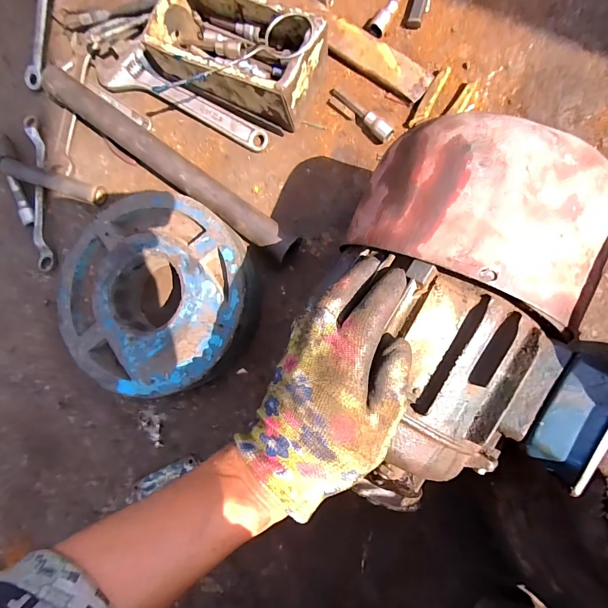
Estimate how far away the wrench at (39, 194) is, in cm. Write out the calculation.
Opposite edges: (33, 116), (46, 272)
True span across the view ~ 22.7 cm
Span in the image = sqrt((46 - 33)**2 + (272 - 116)**2) = 157 px
Focal length ~ 360 px
Depth = focal length * true span / span in the image = 360 * 22.7 / 157 = 52.1 cm
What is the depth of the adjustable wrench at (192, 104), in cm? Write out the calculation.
Opposite edges: (95, 60), (267, 133)
True span across the view ~ 25.5 cm
Span in the image = sqrt((267 - 95)**2 + (133 - 60)**2) = 187 px
Depth = focal length * true span / span in the image = 360 * 25.5 / 187 = 49.1 cm
